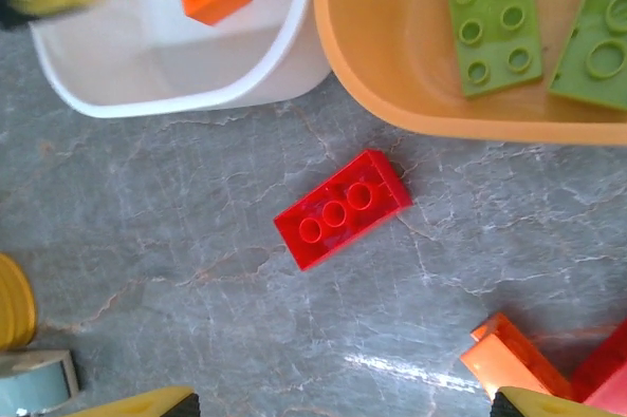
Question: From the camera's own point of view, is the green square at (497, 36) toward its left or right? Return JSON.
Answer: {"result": "right"}

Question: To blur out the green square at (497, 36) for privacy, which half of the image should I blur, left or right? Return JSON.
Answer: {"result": "right"}

